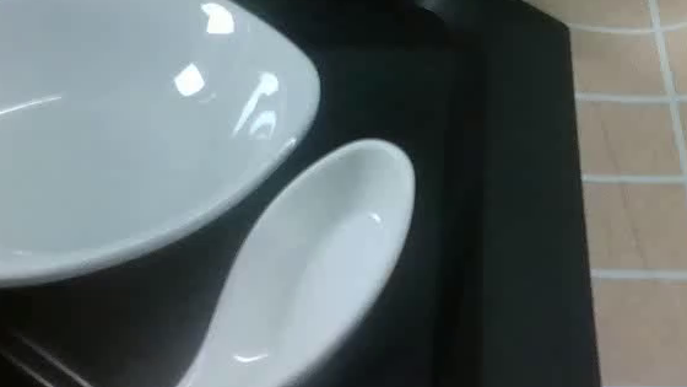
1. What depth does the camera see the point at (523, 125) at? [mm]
307 millimetres.
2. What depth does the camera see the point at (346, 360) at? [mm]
287 millimetres.
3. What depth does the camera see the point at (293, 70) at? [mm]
326 millimetres.
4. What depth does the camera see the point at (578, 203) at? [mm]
283 millimetres.
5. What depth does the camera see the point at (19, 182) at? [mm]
338 millimetres.
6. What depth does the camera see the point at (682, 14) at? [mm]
397 millimetres.
